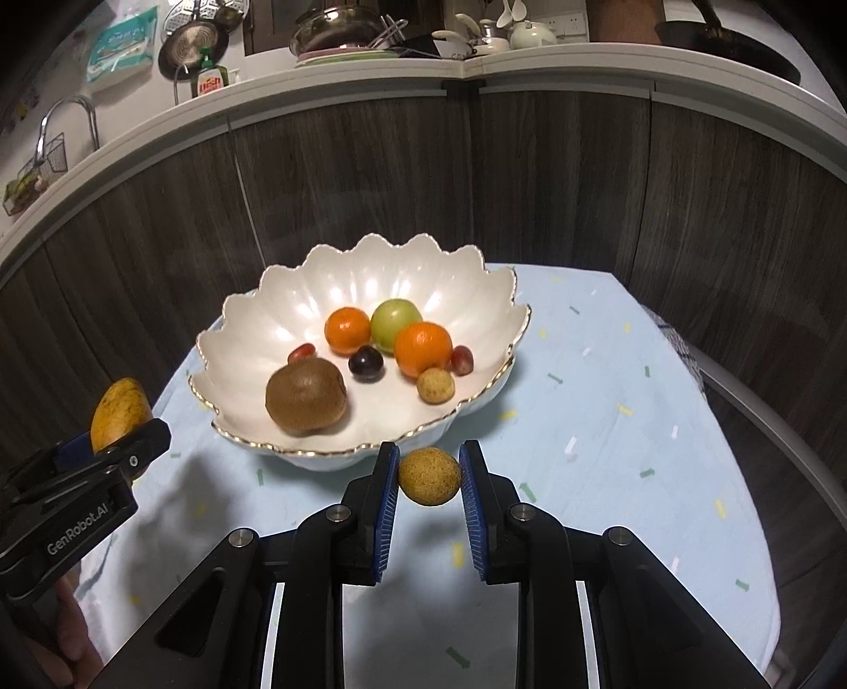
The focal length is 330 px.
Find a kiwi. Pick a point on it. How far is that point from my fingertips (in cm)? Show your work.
Where the fingertips would meet: pixel (430, 454), depth ≈ 12.9 cm
Kiwi: pixel (307, 393), depth ≈ 20.8 cm
Ahead = object depth − fingertip depth = 20.8 − 12.9 = 7.9 cm
Right of the fingertips ≈ -8.2 cm
Down from the fingertips ≈ -1.7 cm
Total distance = √(ahead² + right² + down²) = √(7.9² + (-8.2)² + (-1.7)²) = 11.5 cm
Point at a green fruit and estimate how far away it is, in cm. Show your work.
Location: (392, 314)
Opposite edges: (375, 341), (410, 301)
Apparent size = √((410 − 375)² + (341 − 301)²) = 53 px
Actual size ≈ 4.6 cm
Depth = focal length × actual size / apparent size = 330 × 4.6 / 53 = 28.6 cm
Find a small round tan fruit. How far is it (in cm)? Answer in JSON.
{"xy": [430, 475], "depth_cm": 10.3}
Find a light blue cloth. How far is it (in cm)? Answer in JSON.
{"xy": [604, 431], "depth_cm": 21.7}
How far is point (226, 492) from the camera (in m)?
0.201
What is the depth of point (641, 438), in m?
0.206
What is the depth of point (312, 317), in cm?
34.2
